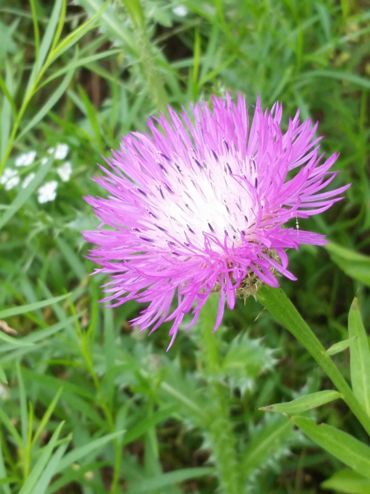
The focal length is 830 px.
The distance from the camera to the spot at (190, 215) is forty-three centimetres.
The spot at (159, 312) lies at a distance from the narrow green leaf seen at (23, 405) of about nine centimetres.
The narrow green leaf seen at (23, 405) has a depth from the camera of forty-three centimetres.
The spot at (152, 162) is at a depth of forty-five centimetres.
